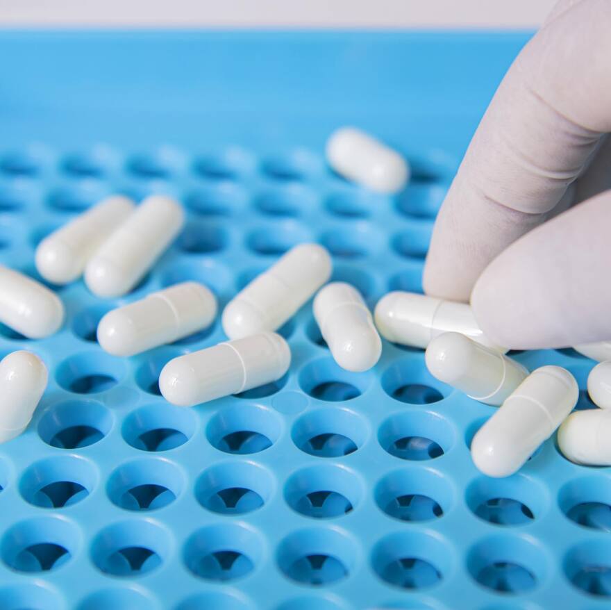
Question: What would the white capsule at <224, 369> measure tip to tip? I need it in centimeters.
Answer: about 2.0 cm

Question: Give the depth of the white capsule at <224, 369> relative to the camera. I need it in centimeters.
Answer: about 19.1 cm

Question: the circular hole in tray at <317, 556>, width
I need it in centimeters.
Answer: about 1.1 cm

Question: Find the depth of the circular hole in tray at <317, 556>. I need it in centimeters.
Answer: about 18.3 cm

